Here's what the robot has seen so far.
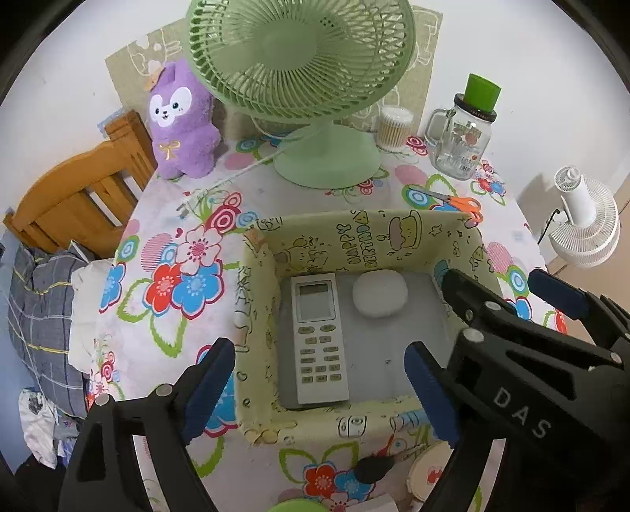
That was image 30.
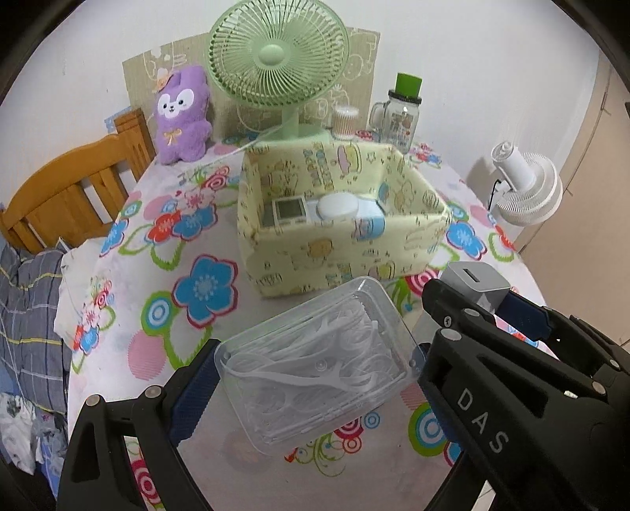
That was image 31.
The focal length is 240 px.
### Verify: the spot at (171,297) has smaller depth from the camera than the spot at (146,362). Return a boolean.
false

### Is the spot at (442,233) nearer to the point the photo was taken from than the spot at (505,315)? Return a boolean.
false

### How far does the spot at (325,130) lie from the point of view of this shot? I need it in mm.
477mm

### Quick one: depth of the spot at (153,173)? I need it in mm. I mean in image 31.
405mm

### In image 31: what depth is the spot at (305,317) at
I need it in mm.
116mm

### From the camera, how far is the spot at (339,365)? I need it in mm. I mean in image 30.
195mm

